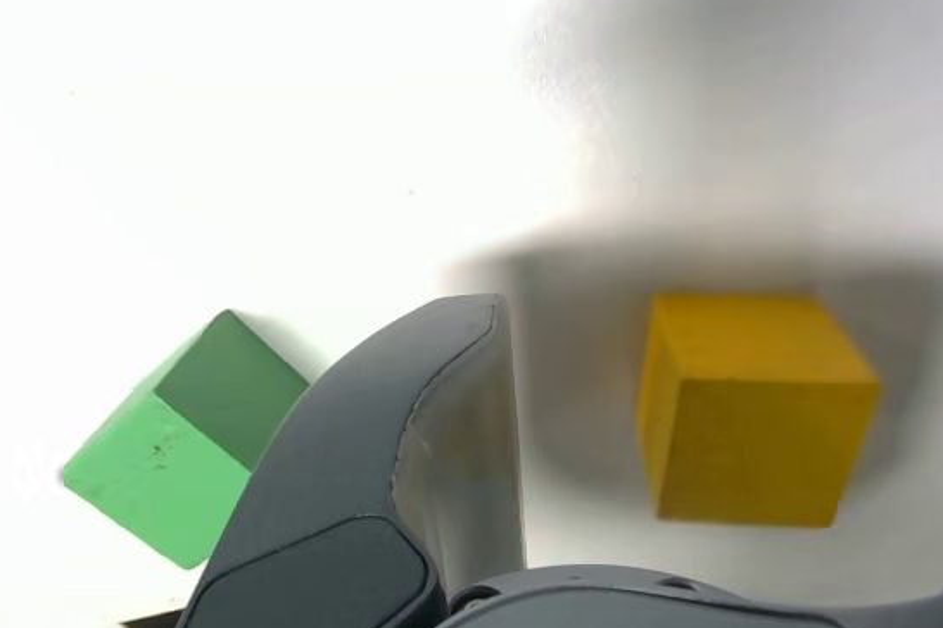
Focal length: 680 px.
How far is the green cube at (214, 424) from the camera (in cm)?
16.3
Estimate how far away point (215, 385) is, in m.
0.158
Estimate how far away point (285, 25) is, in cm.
14.0
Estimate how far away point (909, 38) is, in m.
0.136
